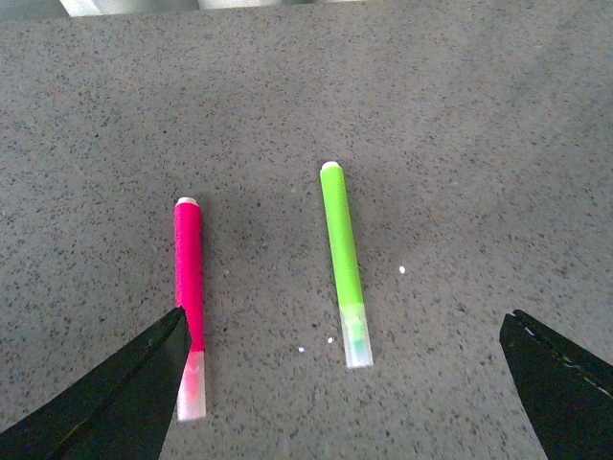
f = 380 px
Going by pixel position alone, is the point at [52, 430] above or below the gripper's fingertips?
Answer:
below
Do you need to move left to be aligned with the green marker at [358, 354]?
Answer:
no
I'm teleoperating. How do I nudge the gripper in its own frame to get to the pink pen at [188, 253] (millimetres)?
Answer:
80mm left, 56mm down, 119mm forward
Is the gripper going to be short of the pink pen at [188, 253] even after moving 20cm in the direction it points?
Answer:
no
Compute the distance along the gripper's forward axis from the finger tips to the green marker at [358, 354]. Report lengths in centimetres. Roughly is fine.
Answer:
8cm
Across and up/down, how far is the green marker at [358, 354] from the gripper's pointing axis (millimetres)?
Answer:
21mm right, 97mm down
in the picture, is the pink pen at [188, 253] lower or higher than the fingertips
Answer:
higher
